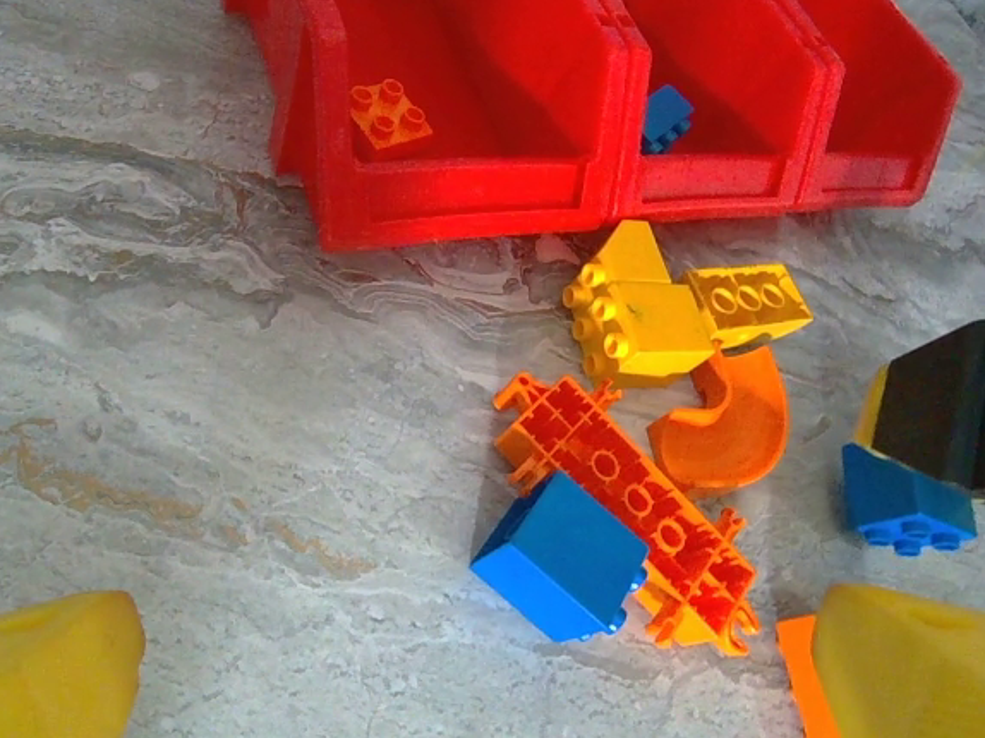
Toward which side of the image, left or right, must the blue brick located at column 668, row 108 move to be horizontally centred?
left
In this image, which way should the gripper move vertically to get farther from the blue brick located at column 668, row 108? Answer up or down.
down
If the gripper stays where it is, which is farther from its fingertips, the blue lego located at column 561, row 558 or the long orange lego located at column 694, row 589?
long orange lego
